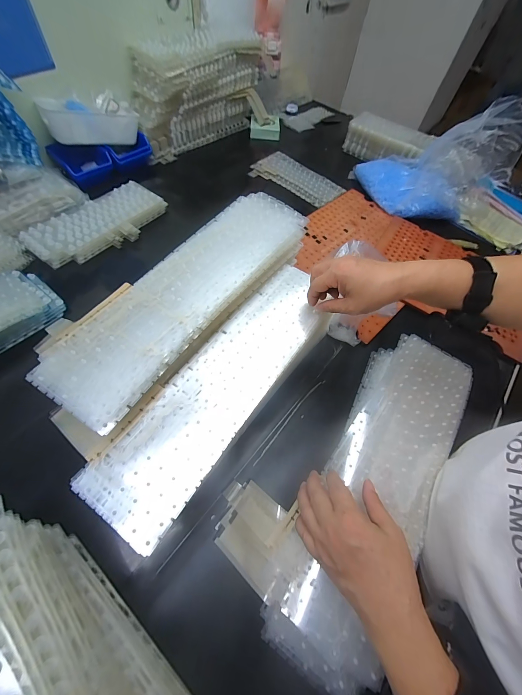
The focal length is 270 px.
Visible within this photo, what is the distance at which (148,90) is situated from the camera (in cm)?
69.4

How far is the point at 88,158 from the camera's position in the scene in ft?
2.339

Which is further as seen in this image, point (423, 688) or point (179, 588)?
point (179, 588)

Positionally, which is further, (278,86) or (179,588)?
(278,86)

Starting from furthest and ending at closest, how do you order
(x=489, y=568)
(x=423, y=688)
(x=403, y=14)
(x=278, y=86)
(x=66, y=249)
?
(x=403, y=14) > (x=278, y=86) > (x=66, y=249) > (x=489, y=568) > (x=423, y=688)

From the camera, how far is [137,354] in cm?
30.6

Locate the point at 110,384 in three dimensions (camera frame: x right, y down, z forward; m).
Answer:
(-0.163, 0.040, 0.288)

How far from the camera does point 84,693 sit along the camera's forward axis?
23.1cm

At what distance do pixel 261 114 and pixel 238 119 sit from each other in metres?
0.080

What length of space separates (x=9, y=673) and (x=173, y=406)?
0.231 m

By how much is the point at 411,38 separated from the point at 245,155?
112.7 centimetres

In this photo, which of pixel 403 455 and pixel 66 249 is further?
pixel 66 249

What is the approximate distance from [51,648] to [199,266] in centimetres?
41.9

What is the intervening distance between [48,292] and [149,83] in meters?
0.608

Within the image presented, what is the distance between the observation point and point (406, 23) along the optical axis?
1174 mm

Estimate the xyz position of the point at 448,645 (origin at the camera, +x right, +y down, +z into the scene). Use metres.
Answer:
(0.162, 0.259, 0.230)

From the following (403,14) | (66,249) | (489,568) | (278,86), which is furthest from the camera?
(403,14)

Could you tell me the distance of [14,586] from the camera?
0.805 feet

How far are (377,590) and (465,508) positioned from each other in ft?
0.378

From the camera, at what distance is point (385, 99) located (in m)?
1.517

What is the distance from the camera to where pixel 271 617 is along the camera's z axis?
0.998 feet

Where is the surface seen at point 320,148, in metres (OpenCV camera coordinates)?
(0.210, -0.698, 0.932)

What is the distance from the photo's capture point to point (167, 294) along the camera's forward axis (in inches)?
13.81
